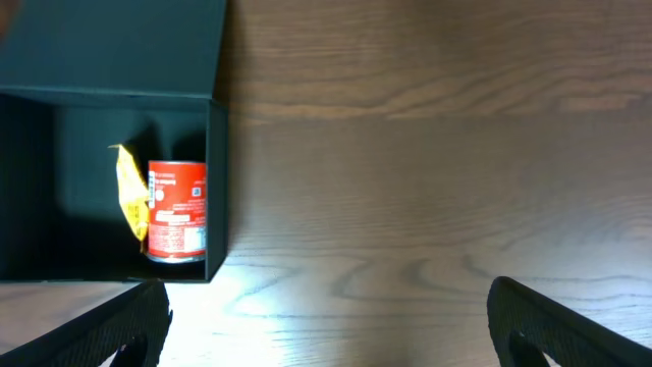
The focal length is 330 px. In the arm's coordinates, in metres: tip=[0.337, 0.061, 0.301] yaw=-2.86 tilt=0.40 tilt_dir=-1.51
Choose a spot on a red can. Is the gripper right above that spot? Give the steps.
Red can: at (177, 177)
Going straight down, the gripper lands at: (301, 200)
Gap right in the picture: about -0.122 m
Gap up in the picture: about 0.030 m
Picture right, in the arm's axes = (cos(yaw), sin(yaw)) = (cos(-2.86), sin(-2.86)) = (-0.961, -0.278)
Picture up, in the arm's axes = (-sin(yaw), cos(yaw)) = (0.278, -0.961)
Move = gap right * picture right + gap up * picture up = -0.122 * (-0.961, -0.278) + 0.030 * (0.278, -0.961) = (0.126, 0.005) m
Goal = tip + move = (0.337, 0.061) + (0.126, 0.005) = (0.463, 0.066) m
Length of the move = sqrt(0.126^2 + 0.005^2) = 0.126 m
Lined up (within 0.02 m)? 0.126 >= 0.02, so no
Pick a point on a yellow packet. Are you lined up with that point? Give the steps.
Yellow packet: at (132, 187)
Going straight down, the gripper lands at: (301, 200)
Gap right in the picture: about -0.177 m
Gap up in the picture: about 0.020 m
Picture right, in the arm's axes = (cos(yaw), sin(yaw)) = (cos(-2.86), sin(-2.86)) = (-0.961, -0.278)
Picture up, in the arm's axes = (-sin(yaw), cos(yaw)) = (0.278, -0.961)
Move = gap right * picture right + gap up * picture up = -0.177 * (-0.961, -0.278) + 0.020 * (0.278, -0.961) = (0.176, 0.030) m
Goal = tip + move = (0.337, 0.061) + (0.176, 0.030) = (0.513, 0.091) m
Length of the move = sqrt(0.176^2 + 0.030^2) = 0.179 m
Lined up (within 0.02 m)? 0.179 >= 0.02, so no
